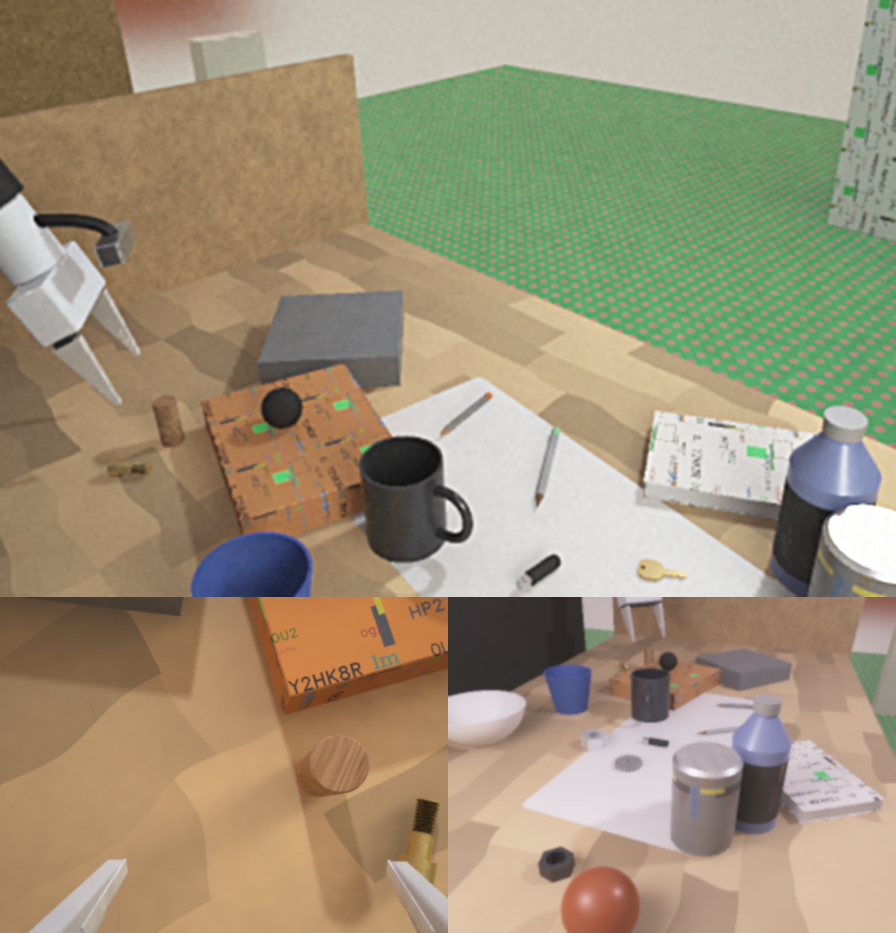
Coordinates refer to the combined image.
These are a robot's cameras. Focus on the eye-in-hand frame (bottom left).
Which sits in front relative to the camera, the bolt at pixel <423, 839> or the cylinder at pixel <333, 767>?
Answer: cylinder
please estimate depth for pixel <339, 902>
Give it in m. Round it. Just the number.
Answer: 0.20
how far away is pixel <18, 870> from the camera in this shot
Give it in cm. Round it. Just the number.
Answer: 21
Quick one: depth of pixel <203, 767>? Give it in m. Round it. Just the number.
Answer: 0.21
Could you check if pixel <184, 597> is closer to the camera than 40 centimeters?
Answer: yes
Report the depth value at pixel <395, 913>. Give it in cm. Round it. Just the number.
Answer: 20
